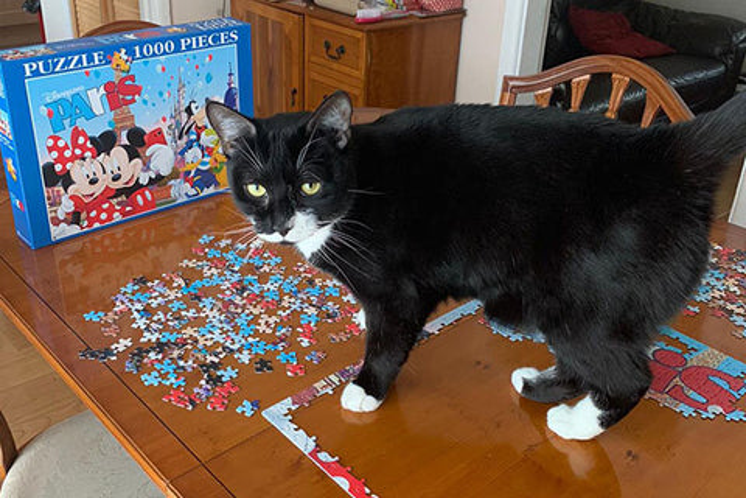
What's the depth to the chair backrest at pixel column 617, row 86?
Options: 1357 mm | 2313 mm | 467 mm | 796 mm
2313 mm
